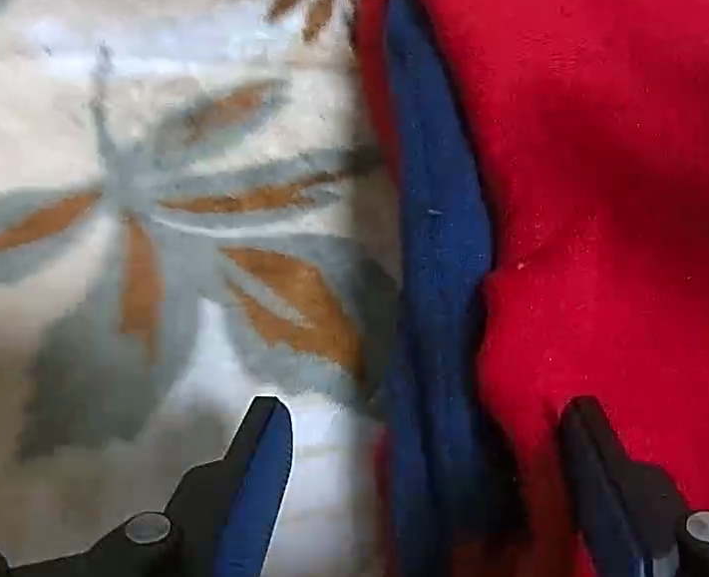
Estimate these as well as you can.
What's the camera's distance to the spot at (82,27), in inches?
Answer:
8.3 in
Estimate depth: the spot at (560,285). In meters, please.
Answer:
0.135 m
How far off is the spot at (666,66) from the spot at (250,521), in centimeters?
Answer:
20.2 cm
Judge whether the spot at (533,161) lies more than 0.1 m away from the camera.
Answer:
Yes
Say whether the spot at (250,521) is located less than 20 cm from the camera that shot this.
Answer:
Yes
